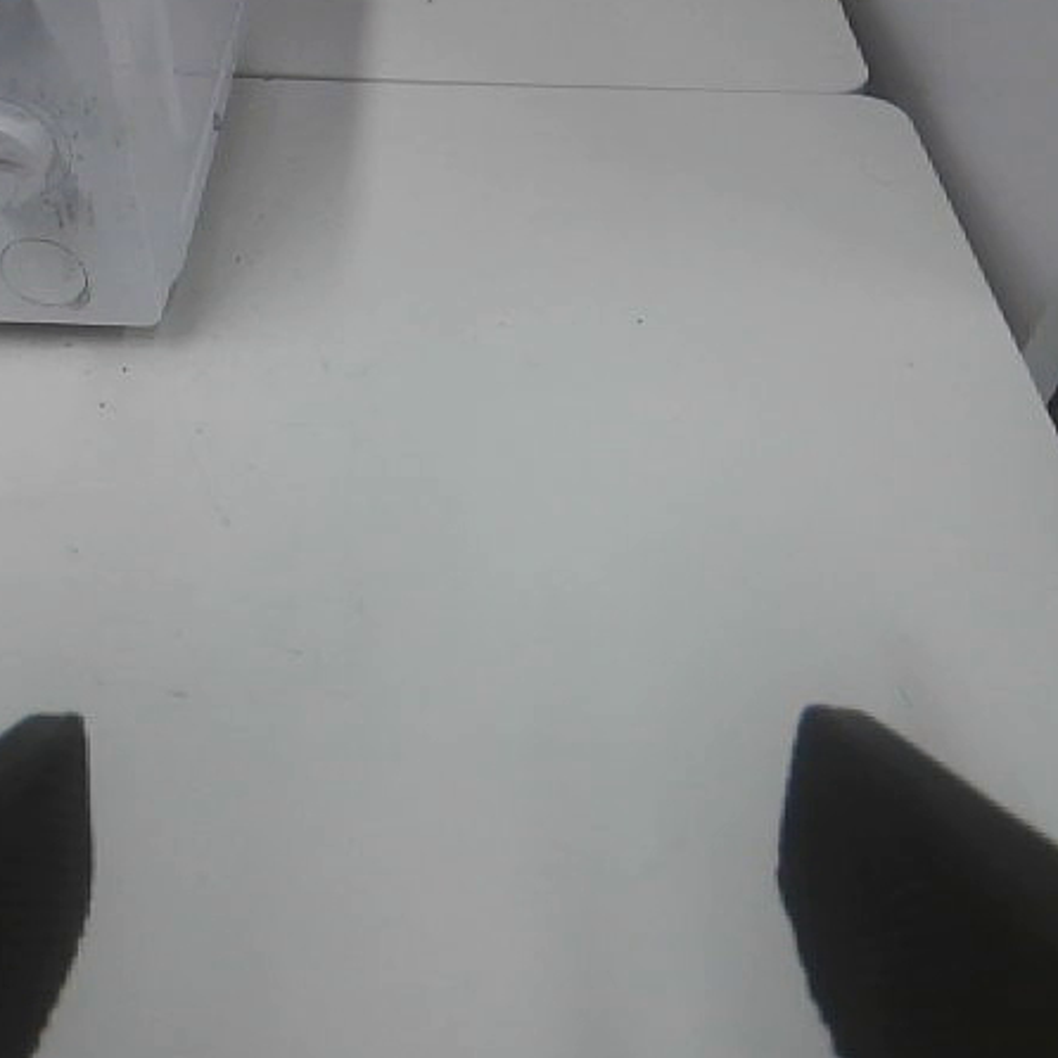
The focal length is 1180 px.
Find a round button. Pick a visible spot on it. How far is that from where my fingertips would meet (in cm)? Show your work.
Where the fingertips would meet: at (439, 795), depth ≈ 12.0 cm
Round button: at (41, 271), depth ≈ 51.0 cm
Ahead = object depth − fingertip depth = 51.0 − 12.0 = 39.0 cm
Right of the fingertips ≈ -17.0 cm
Down from the fingertips ≈ -12.4 cm
Distance = √(ahead² + right² + down²) = √(39.0² + (-17.0)² + (-12.4)²) = 44.3 cm
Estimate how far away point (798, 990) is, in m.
0.35
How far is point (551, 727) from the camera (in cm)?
41.5
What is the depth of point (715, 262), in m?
0.60
